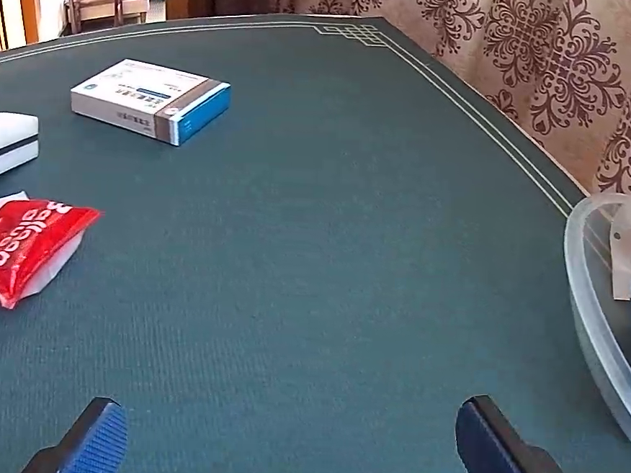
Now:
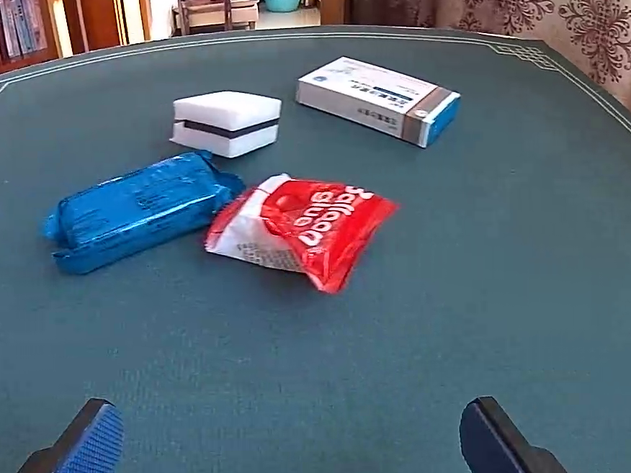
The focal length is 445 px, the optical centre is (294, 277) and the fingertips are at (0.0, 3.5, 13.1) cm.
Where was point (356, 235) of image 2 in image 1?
[49, 250]
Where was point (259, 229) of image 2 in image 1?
out of view
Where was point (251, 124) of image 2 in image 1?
out of view
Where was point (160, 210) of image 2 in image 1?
out of view
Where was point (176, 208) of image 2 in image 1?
out of view
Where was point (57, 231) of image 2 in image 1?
out of view
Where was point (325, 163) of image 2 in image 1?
[77, 174]
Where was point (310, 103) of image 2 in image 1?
[83, 111]
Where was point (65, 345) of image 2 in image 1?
out of view
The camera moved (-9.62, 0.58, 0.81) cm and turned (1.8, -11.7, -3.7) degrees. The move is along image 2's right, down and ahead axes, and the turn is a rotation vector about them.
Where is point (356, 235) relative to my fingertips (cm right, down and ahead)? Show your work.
In image 1: (49, 250)
Lens distortion: too large to triangulate
Depth ≈ 18.4 cm
Right of the camera = (x − centre x) × depth ÷ focal length = (356 − 294) × 18.4 ÷ 445 = 2.6 cm
Down from the camera = (y − centre y) × depth ÷ focal length = (235 − 277) × 18.4 ÷ 445 = -1.7 cm
From the fingertips = (right, down, depth) − fingertips = (2.6, -1.7, 18.4) − (0.0, 3.5, 13.1) = (2.6, -5.2, 5.3) cm
Between the fingers? no
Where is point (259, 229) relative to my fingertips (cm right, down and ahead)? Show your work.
In image 1: out of view, so can't triangulate
Depth ≈ 18.0 cm
Right of the camera = (x − centre x) × depth ÷ focal length = (259 − 294) × 18.0 ÷ 445 = -1.4 cm
Down from the camera = (y − centre y) × depth ÷ focal length = (229 − 277) × 18.0 ÷ 445 = -1.9 cm
From the fingertips = (right, down, depth) − fingertips = (-1.4, -1.9, 18.0) − (0.0, 3.5, 13.1) = (-1.4, -5.4, 4.9) cm
Between the fingers? no
